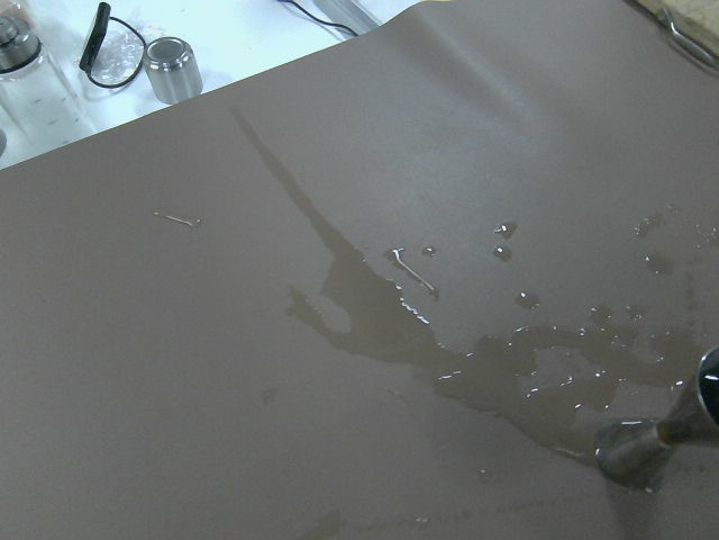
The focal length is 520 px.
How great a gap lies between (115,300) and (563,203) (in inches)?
13.49

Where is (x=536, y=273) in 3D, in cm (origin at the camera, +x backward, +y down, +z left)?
(-37.7, 0.1, -12.8)

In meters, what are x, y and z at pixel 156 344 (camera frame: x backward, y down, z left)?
(-0.348, 0.048, 0.136)

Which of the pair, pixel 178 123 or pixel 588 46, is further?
pixel 588 46

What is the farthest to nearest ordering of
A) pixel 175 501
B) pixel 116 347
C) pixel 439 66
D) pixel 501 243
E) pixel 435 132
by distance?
pixel 439 66 → pixel 435 132 → pixel 501 243 → pixel 116 347 → pixel 175 501

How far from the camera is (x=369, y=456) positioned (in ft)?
1.02

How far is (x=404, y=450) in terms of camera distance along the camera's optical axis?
0.31 metres

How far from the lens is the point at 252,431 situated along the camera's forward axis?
0.32 metres

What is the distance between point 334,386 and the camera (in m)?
0.33

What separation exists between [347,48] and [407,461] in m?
0.38

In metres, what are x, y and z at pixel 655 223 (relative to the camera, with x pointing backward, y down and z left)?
(-0.402, -0.038, -0.228)

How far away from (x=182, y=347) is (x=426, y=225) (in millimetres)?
196

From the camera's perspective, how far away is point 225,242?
1.280 ft

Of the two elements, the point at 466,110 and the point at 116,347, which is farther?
the point at 466,110

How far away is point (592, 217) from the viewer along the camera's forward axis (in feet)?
1.32

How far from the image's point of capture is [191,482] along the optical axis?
0.997ft

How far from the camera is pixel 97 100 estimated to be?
607mm

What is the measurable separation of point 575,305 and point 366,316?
14.6 cm

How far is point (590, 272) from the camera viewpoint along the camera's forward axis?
1.241 ft

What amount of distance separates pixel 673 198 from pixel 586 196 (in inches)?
2.73

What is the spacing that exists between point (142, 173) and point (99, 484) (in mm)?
237

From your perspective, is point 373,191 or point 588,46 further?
point 588,46

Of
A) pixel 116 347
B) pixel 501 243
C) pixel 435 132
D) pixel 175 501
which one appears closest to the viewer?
pixel 175 501
